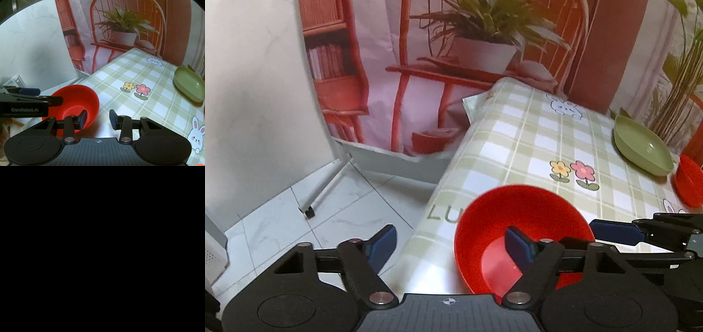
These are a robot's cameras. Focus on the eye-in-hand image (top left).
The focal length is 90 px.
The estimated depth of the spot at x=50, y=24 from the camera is 67.6 cm.
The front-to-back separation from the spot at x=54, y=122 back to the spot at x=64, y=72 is 99.0 cm.
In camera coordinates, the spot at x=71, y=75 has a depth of 113.4 cm.
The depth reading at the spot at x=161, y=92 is 22.8 cm.
